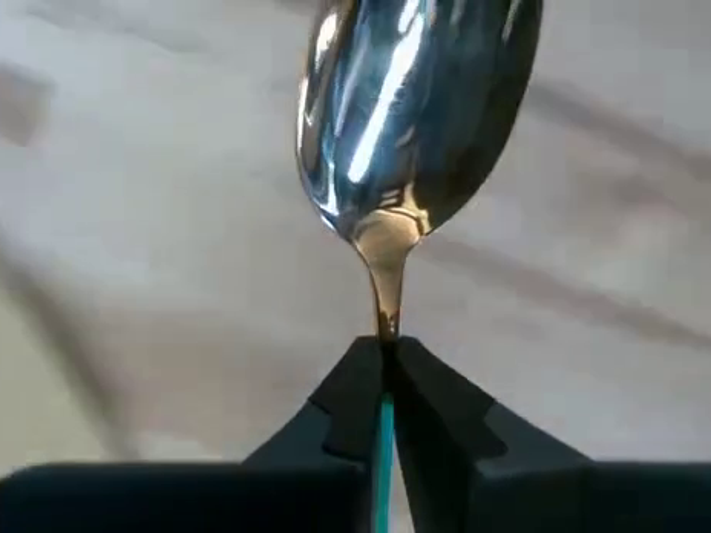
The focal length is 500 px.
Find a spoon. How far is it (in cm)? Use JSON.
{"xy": [417, 71], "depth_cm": 8.7}
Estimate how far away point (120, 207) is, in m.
0.14
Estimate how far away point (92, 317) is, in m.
0.14
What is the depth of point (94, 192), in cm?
13.7
